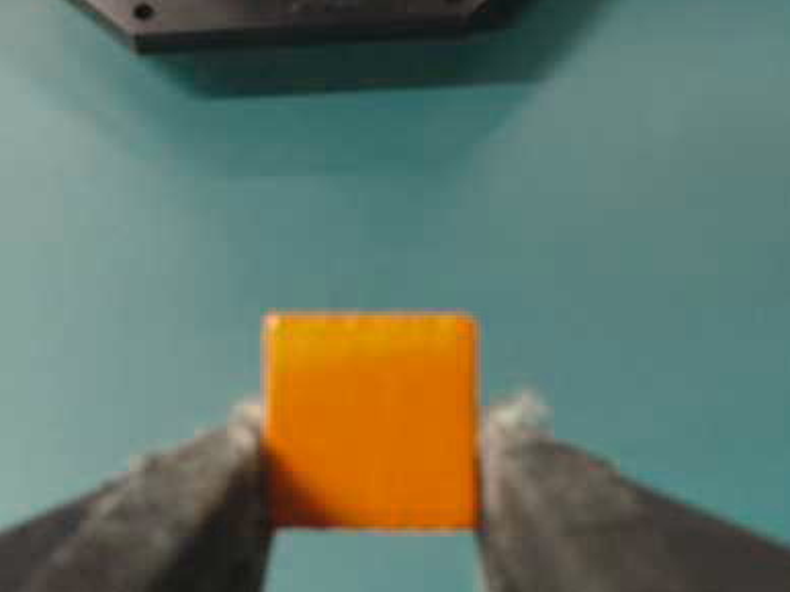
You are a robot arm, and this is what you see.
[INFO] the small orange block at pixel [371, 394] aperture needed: 2.3 cm
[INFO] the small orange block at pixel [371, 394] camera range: 14.5 cm
